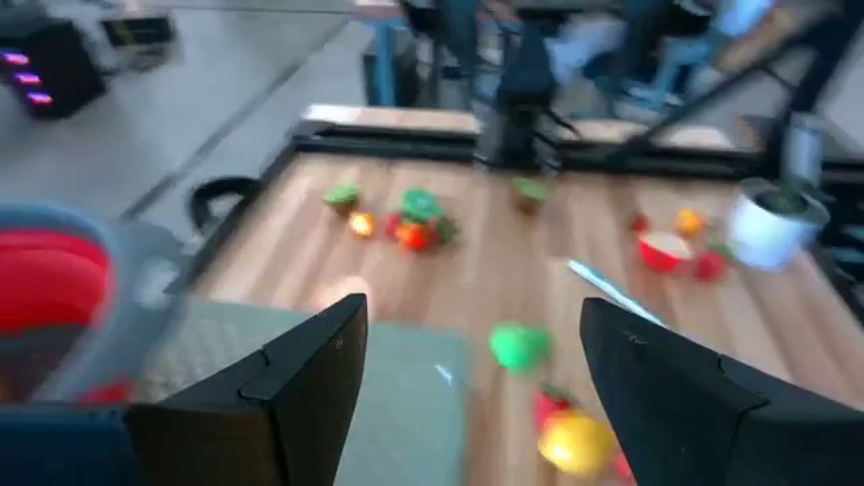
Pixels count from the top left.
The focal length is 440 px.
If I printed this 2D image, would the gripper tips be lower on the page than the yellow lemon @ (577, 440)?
No.
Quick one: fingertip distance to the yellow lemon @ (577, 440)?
About 274 millimetres.
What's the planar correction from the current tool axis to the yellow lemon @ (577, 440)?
98 millimetres right; 196 millimetres down.
